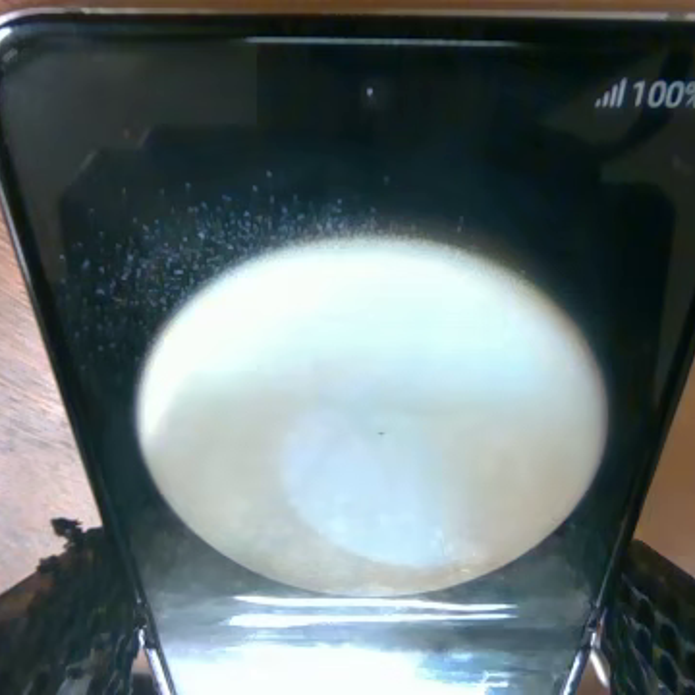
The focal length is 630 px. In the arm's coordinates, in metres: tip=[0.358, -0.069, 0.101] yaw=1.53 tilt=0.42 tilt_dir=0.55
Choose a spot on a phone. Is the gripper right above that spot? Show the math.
Phone: at (373, 221)
Going straight down, the gripper lands at: (375, 570)
Gap right in the image: about 0.003 m
Gap up in the image: about 0.055 m
Image right, in the arm's axes = (cos(yaw), sin(yaw)) = (cos(1.53), sin(1.53)) = (0.041, 0.999)
Image up, in the arm's axes = (-sin(yaw), cos(yaw)) = (-0.999, 0.041)
Move = gap right * image right + gap up * image up = 0.003 * (0.041, 0.999) + 0.055 * (-0.999, 0.041) = (-0.055, 0.005) m
Target = tip + move = (0.358, -0.069) + (-0.055, 0.005) = (0.303, -0.064) m
Distance to move = sqrt((-0.055)^2 + 0.005^2) = 0.055 m
Lined up (within 0.02 m)? 0.055 >= 0.02, so no
